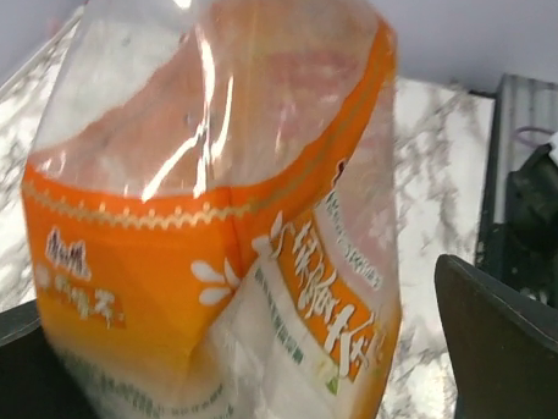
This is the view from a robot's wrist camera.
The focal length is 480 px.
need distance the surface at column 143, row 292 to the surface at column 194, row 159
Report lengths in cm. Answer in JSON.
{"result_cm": 2.2}
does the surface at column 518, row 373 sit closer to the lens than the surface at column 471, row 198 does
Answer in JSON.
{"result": true}
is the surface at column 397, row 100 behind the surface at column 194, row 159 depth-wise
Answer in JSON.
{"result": true}
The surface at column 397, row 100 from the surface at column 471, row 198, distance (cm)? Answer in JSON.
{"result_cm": 20.2}
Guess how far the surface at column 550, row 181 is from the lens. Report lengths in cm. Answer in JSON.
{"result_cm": 46.5}
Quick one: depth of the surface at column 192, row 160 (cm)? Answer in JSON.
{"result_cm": 7.4}
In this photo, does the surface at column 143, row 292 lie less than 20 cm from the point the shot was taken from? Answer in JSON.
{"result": true}
